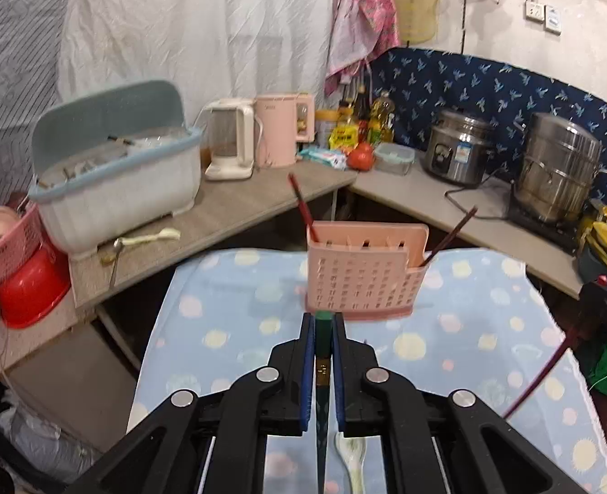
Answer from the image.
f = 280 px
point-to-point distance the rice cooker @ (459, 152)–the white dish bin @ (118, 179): 988 millimetres
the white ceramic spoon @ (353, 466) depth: 251 millimetres
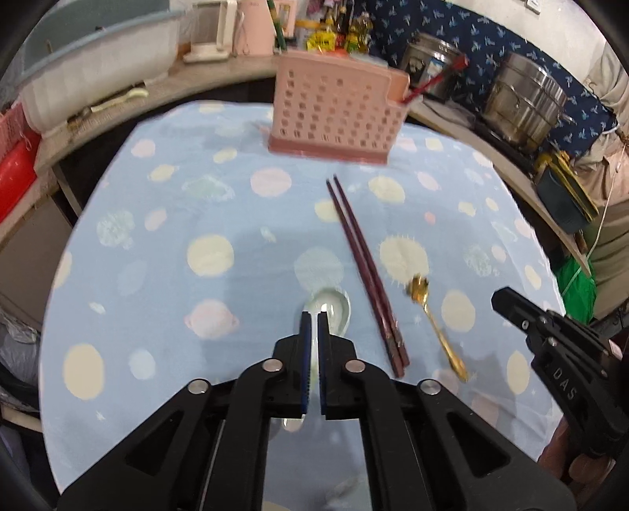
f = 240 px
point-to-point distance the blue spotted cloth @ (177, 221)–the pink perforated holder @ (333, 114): 230 millimetres
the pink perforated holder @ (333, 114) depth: 276 millimetres
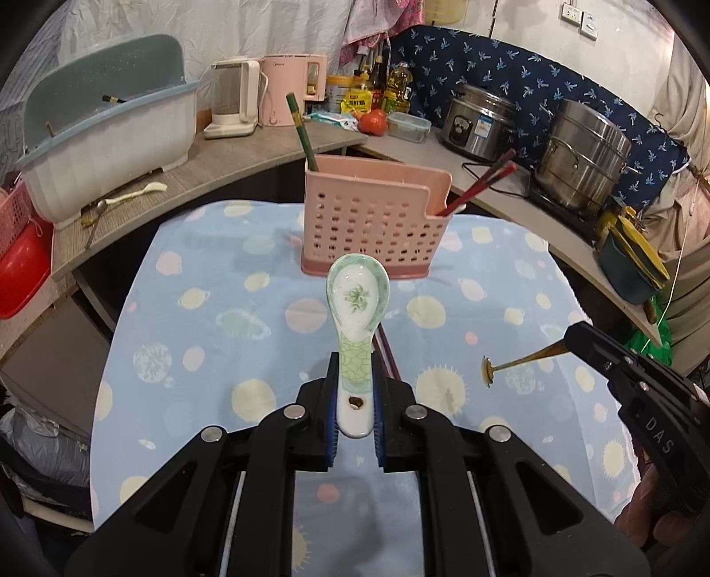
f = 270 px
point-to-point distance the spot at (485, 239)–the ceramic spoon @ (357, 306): 422 millimetres
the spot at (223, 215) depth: 410 millimetres
